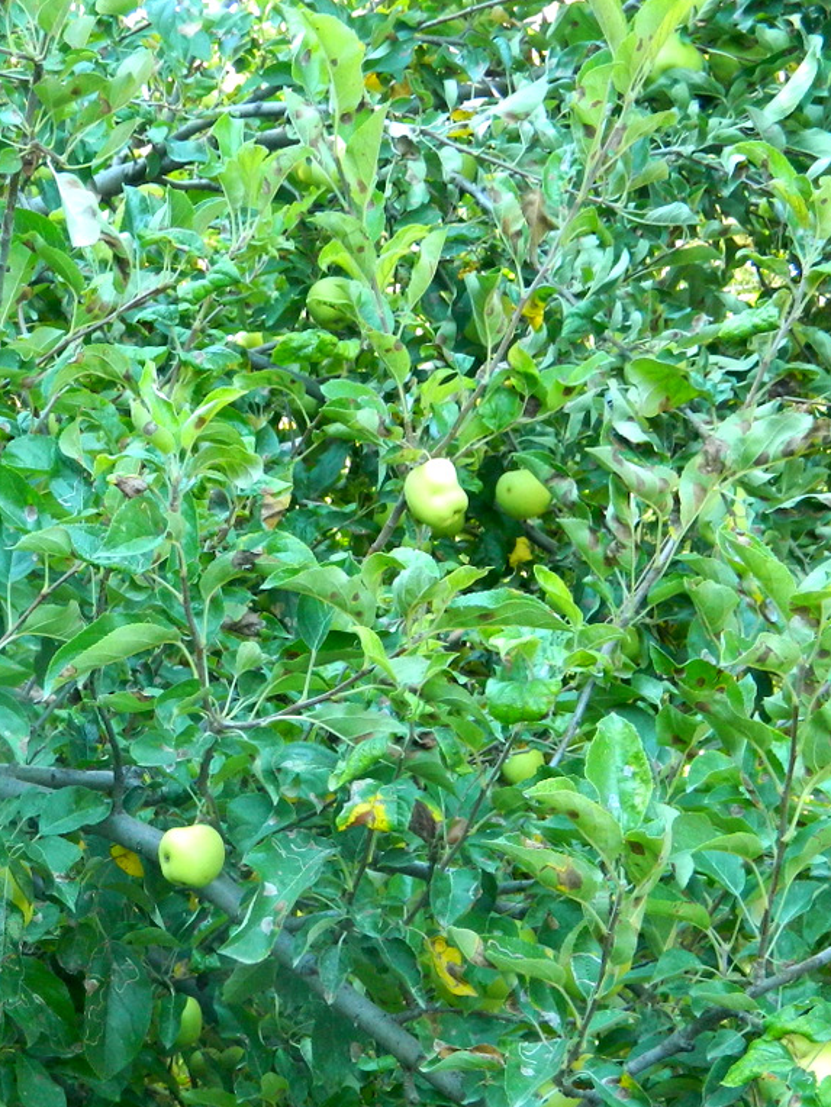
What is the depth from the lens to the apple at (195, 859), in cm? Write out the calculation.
Edge pixels: (157, 855), (225, 855)
Real size across the view ≈ 6.0 cm
Size in the image = 225 − 157 = 68 px
Focal length ≈ 2750 px
Depth = focal length × real size / size in the image = 2750 × 6.0 / 68 = 242.6 cm
